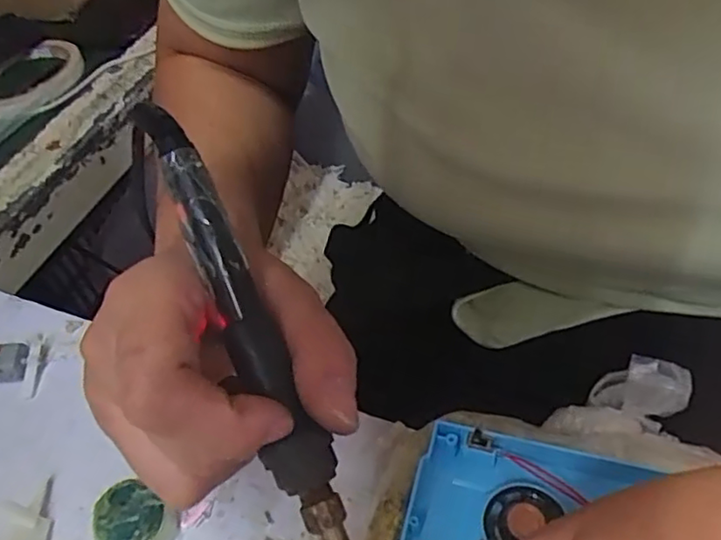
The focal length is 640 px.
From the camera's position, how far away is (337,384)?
18.7cm

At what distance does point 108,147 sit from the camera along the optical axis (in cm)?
46.8

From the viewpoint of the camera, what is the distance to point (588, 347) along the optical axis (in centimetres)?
36.7

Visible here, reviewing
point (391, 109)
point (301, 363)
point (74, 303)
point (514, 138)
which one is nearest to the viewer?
point (301, 363)

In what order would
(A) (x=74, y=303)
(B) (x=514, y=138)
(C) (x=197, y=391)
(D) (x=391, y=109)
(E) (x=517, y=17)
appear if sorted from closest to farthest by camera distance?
(C) (x=197, y=391) < (E) (x=517, y=17) < (B) (x=514, y=138) < (D) (x=391, y=109) < (A) (x=74, y=303)

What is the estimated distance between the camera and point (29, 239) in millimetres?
416

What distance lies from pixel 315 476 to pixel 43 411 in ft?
0.650

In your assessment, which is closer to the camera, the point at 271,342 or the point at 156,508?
the point at 271,342

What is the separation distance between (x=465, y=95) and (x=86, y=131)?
324mm

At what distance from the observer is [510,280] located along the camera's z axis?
1.169ft

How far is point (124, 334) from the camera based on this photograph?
0.171m

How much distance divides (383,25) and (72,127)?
0.303 meters

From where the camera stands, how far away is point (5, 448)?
0.302 metres

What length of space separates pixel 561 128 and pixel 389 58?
72 millimetres

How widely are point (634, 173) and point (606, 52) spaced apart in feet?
0.142

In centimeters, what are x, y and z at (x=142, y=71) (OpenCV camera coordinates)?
(-17.4, -15.8, 50.2)

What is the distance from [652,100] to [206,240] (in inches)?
5.78

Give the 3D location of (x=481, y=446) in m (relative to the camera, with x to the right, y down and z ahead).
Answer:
(0.045, 0.066, 0.236)

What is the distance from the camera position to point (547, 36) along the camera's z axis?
0.212 meters

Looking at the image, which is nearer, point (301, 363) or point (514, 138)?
point (301, 363)

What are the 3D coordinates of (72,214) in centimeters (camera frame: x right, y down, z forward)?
(-20.7, -4.0, 44.7)

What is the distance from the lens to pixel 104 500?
10.35 inches

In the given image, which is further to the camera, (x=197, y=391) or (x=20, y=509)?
(x=20, y=509)
